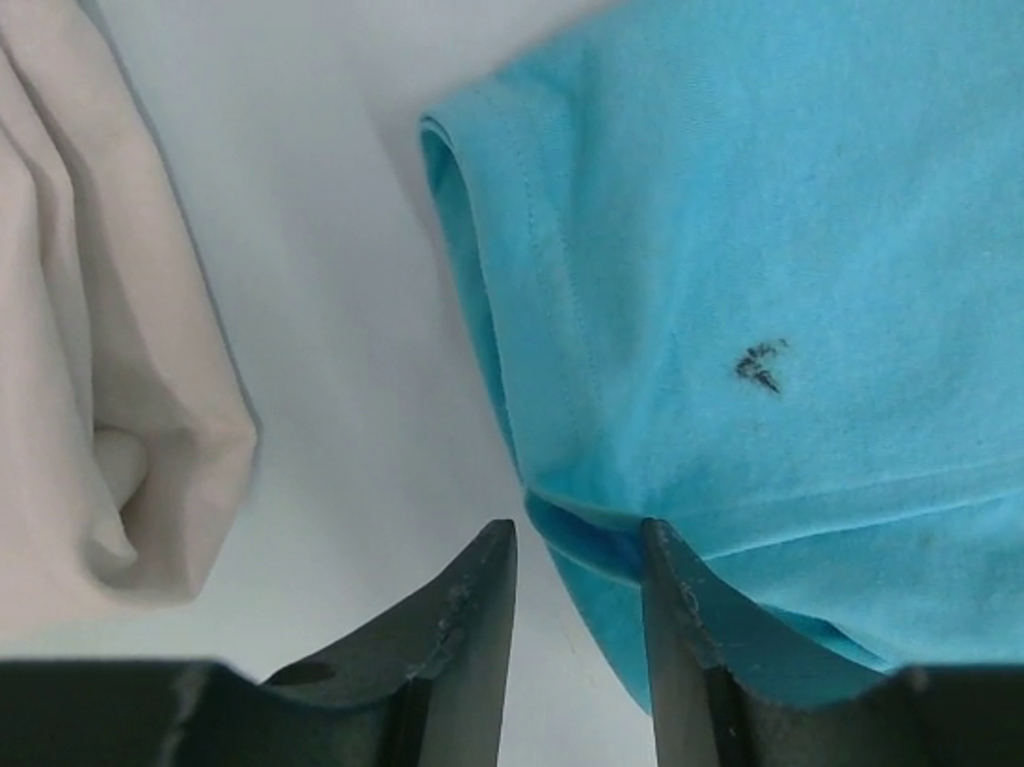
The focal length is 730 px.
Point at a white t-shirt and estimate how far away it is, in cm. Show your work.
Location: (75, 373)
Opposite edges: (119, 67), (119, 607)
Apparent span = 607 - 67 = 540 px
Actual span ~ 12.0 cm
Distance from the camera = focal length * actual span / apparent span = 730 * 12.0 / 540 = 16.2 cm
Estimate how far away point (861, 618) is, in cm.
17.4
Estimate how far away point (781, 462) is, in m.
0.169
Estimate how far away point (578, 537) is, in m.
0.170
